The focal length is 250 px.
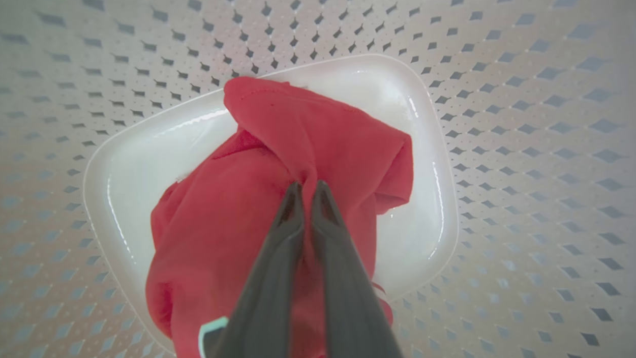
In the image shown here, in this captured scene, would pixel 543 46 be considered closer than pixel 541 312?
Yes

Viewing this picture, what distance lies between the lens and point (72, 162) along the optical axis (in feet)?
0.450

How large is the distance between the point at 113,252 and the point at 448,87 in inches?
10.03

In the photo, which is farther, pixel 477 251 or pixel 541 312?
pixel 477 251

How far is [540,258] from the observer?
5.89 inches

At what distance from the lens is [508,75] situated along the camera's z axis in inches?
5.33

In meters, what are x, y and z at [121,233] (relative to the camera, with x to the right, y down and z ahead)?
(-0.137, 0.038, 0.169)

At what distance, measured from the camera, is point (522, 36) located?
0.116 meters

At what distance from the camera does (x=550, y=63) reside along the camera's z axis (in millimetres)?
113

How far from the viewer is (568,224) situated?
13.1cm

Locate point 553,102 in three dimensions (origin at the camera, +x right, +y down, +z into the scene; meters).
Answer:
(0.117, -0.038, 0.120)

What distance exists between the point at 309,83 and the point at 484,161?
0.441 feet

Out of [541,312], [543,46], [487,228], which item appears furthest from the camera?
[487,228]

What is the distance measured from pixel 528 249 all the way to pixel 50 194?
0.929 feet

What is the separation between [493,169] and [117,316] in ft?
0.874

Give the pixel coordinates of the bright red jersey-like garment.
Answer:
[235, 220]

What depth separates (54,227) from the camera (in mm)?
128

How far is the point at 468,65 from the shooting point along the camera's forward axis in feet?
0.499
